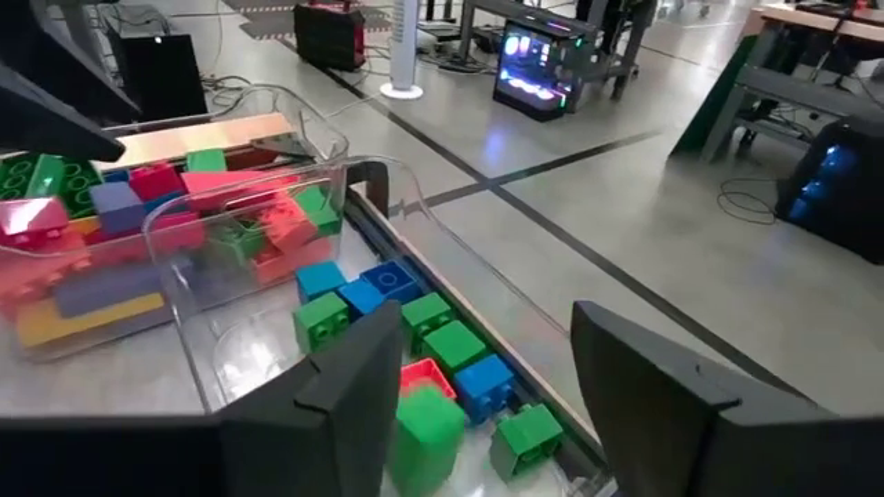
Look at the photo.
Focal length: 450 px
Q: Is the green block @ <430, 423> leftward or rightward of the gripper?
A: left
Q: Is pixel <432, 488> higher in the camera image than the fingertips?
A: no
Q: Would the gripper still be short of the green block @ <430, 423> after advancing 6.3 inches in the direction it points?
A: no
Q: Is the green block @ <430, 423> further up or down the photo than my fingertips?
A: down
